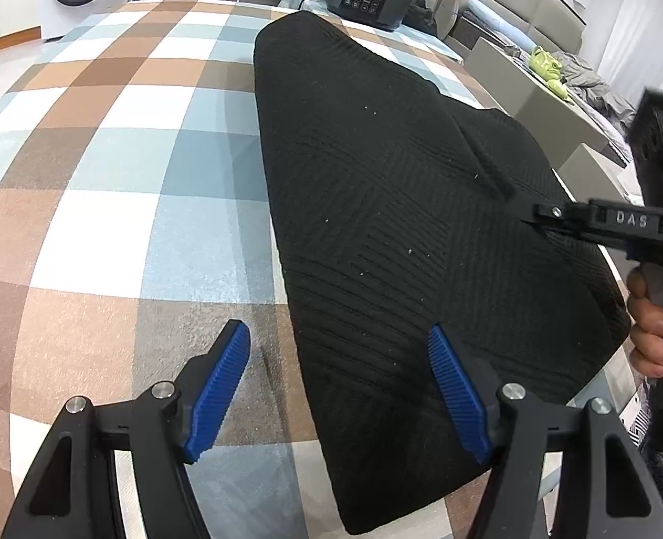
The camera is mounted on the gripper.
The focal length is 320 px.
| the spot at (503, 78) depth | 71.1 cm |
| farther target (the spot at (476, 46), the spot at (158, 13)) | the spot at (476, 46) |
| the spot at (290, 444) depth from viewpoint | 13.0 cm |
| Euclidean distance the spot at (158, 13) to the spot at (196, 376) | 54.3 cm |
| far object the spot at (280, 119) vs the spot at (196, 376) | the spot at (280, 119) |
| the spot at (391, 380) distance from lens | 12.8 cm |
